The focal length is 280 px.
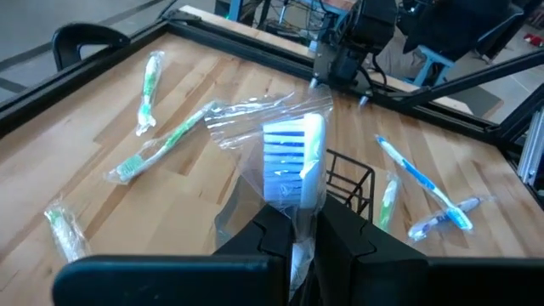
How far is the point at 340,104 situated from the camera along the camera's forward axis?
0.528 m

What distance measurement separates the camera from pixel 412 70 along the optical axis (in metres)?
1.816

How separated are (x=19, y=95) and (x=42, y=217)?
0.158 metres

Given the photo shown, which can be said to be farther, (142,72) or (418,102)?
(418,102)

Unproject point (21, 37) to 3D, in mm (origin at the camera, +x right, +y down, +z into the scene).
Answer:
(-1721, -804, 1864)

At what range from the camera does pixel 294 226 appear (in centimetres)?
8.3

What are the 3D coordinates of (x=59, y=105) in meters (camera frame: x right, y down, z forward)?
(-0.256, -0.060, 0.326)

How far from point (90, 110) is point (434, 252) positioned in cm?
44.7

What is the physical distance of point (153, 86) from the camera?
39.9 cm

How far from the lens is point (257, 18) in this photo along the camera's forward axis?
2.488m

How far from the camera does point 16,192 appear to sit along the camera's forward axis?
240 mm

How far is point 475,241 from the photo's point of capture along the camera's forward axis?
1.153ft

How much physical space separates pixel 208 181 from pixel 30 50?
2244mm

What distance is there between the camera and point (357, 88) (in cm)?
54.7

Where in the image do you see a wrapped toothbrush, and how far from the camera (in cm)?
(293, 166), 7.5 cm

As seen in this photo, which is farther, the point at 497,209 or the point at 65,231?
the point at 497,209

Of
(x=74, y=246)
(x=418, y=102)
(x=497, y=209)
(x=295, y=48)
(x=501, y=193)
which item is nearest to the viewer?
(x=74, y=246)

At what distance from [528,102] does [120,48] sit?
28.95 inches
